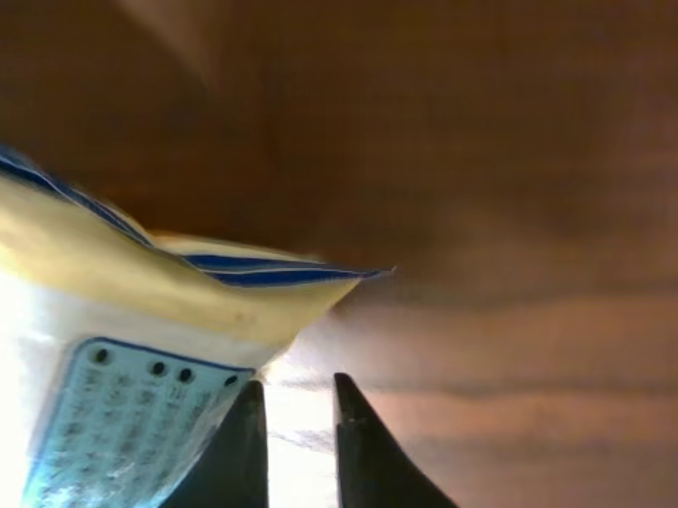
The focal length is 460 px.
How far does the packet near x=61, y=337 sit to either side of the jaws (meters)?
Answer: Left 0.053 m.
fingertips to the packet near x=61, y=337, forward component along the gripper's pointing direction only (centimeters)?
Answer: 1.8 cm.
